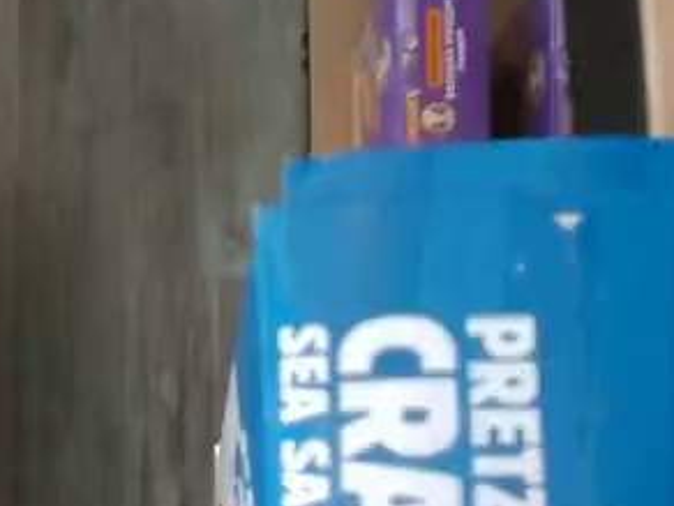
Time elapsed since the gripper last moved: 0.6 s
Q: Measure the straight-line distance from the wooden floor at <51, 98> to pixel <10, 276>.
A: 14.6 centimetres
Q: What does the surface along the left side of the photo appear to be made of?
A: Wood or wood-effect material
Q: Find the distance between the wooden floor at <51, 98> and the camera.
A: 108.4 centimetres
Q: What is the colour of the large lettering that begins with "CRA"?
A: White
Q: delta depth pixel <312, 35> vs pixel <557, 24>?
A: 18.6 centimetres
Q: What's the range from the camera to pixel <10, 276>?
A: 104.9 centimetres
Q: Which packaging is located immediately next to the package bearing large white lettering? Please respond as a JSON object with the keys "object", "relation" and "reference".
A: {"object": "purple packaging", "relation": "next to", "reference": "package with large white lettering"}
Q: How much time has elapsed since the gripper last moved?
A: 0.6 s
